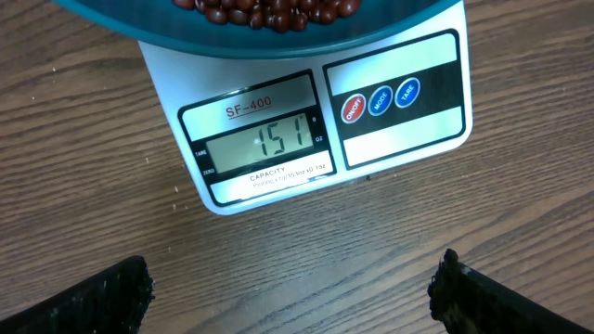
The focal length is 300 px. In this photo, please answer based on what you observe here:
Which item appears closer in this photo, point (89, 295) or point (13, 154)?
point (89, 295)

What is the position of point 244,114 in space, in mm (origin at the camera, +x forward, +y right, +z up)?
(149, -27, 26)

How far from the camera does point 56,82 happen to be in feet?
0.520

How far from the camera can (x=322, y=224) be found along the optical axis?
0.186 metres

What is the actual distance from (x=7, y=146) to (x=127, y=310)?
0.146 m

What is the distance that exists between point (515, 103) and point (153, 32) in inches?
7.73

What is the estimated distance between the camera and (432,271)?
0.198m

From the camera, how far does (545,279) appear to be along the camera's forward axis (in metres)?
0.206

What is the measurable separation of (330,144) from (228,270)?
0.335ft

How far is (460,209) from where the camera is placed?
19.0cm

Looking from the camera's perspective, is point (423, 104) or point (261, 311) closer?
point (423, 104)

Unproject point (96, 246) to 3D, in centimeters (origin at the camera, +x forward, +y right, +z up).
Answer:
(17.9, -12.1, -4.7)

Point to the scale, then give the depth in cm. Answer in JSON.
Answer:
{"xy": [399, 130], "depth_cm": 16.0}

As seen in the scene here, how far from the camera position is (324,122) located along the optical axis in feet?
0.507

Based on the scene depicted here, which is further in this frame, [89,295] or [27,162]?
[27,162]

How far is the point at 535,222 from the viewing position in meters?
0.196

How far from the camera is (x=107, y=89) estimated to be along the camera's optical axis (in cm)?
16.1

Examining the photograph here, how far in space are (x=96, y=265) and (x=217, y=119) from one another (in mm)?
123
